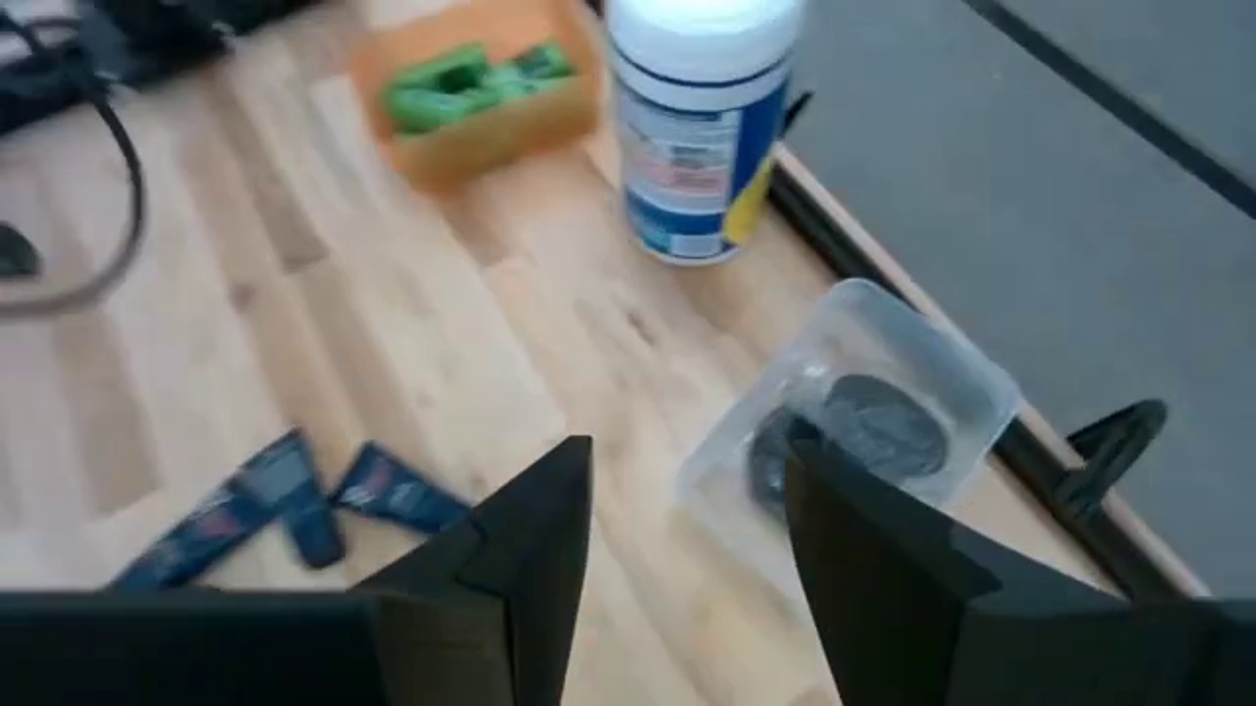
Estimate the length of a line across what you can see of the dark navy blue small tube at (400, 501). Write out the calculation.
Physical span: about 3.5 cm
Edge pixels: (387, 521), (419, 474)
Span in pixels = sqrt((419 - 387)^2 + (521 - 474)^2) = 57 px
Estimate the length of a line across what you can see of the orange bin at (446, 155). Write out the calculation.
Physical span: about 19.2 cm
Edge pixels: (369, 124), (596, 49)
Span in pixels = sqrt((596 - 369)^2 + (124 - 49)^2) = 239 px
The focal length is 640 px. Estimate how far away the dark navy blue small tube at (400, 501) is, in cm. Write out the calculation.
Depth = focal length * physical span / span in pixels = 640 * 3.5 / 57 = 39.3 cm
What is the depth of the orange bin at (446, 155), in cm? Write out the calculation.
Depth = focal length * physical span / span in pixels = 640 * 19.2 / 239 = 51.4 cm
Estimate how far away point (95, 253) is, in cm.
52.5
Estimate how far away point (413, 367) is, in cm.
46.9
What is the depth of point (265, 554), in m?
0.417
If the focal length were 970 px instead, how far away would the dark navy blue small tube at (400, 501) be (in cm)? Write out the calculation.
Depth = focal length * physical span / span in pixels = 970 * 3.5 / 57 = 59.6 cm
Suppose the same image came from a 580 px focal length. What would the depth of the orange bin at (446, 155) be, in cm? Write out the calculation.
Depth = focal length * physical span / span in pixels = 580 * 19.2 / 239 = 46.6 cm
